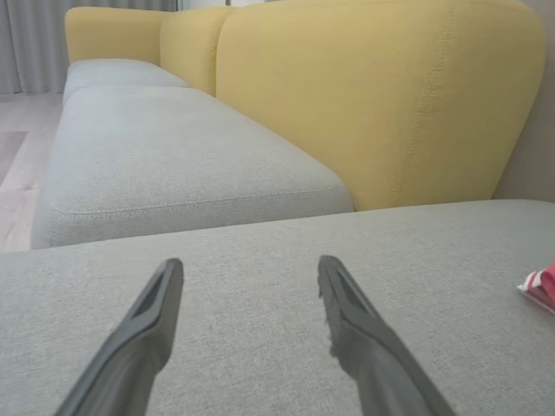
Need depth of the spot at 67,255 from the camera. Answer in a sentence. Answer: In camera coordinates, the spot at 67,255 has a depth of 317mm.
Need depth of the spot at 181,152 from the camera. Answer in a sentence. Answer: In camera coordinates, the spot at 181,152 has a depth of 651mm.
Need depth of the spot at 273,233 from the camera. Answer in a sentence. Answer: In camera coordinates, the spot at 273,233 has a depth of 393mm.
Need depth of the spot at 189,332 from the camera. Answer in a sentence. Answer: In camera coordinates, the spot at 189,332 has a depth of 236mm.
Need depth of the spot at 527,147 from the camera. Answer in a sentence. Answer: In camera coordinates, the spot at 527,147 has a depth of 753mm.
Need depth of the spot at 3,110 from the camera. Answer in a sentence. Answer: In camera coordinates, the spot at 3,110 has a depth of 2372mm.
